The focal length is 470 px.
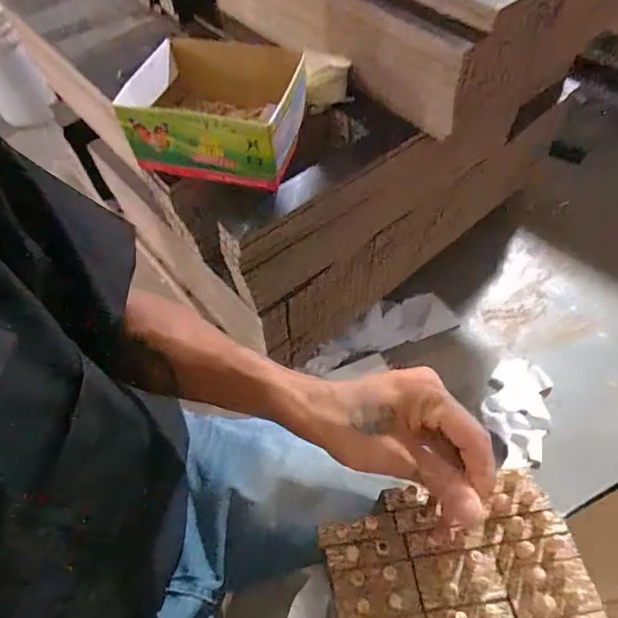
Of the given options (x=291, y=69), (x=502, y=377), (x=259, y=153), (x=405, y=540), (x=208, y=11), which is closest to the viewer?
(x=405, y=540)

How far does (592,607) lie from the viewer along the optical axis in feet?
0.992

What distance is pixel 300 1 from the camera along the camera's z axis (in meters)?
0.807

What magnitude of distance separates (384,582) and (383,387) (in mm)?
137

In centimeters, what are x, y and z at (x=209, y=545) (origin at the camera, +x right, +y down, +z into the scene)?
(-10.9, 25.7, 51.4)

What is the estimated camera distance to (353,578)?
1.051ft

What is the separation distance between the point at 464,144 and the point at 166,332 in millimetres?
773

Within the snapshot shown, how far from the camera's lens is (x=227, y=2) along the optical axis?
978mm

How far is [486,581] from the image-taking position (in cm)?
31.3

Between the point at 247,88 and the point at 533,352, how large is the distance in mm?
923

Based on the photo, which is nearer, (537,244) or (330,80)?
(330,80)

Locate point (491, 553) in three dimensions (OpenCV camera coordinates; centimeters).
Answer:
(12.5, 16.7, 32.3)

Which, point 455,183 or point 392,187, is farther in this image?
point 455,183

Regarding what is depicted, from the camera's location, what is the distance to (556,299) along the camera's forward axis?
1269 mm

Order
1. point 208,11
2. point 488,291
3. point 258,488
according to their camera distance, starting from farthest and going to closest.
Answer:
point 488,291 > point 208,11 > point 258,488

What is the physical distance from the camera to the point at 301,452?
53.0cm

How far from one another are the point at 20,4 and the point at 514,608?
4.483 feet

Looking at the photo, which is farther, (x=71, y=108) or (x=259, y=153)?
(x=71, y=108)

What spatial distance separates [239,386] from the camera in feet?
1.141

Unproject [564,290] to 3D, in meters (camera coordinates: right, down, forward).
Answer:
(0.696, -0.051, 1.286)

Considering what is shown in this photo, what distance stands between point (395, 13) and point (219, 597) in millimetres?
804

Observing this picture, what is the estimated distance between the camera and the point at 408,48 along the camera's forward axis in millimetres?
718

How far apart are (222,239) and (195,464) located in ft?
1.142
